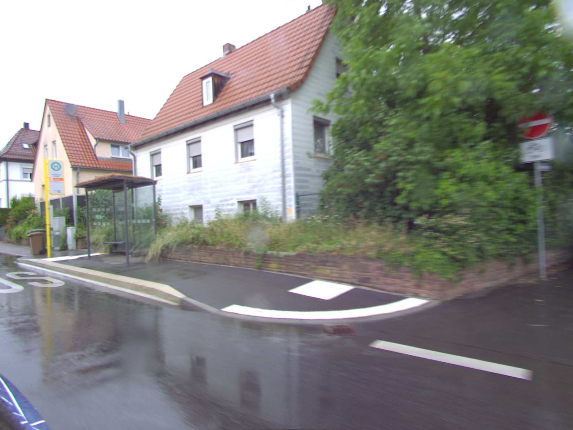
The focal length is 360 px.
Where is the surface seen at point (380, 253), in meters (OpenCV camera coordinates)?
(1.77, 0.72, 6.73)

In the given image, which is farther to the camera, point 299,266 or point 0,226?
point 0,226

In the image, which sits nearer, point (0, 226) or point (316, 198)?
point (316, 198)

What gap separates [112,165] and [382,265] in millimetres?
22808

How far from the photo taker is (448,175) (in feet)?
20.8

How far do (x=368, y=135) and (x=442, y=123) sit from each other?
159 cm

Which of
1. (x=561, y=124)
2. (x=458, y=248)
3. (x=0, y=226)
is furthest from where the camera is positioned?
(x=0, y=226)

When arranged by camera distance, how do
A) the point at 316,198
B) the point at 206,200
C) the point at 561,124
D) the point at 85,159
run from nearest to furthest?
the point at 561,124 < the point at 316,198 < the point at 206,200 < the point at 85,159

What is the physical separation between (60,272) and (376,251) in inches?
357

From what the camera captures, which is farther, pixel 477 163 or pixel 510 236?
pixel 510 236

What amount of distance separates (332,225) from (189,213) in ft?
23.9

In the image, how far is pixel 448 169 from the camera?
252 inches

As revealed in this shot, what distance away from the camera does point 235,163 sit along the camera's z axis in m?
12.3

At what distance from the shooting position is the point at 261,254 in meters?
8.62

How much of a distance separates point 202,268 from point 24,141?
1570 inches

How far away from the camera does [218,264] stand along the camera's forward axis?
9419 mm

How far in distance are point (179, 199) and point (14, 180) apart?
3089cm

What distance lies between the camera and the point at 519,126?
7.30 m

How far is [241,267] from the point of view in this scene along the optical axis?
8999 millimetres

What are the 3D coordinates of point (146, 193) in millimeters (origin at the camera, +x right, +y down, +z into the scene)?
(-6341, -941, 16288)

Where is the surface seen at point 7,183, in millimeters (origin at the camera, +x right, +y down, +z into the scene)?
(-27129, -3003, 35161)

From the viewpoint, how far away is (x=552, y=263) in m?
8.41

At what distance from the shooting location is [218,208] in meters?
12.3
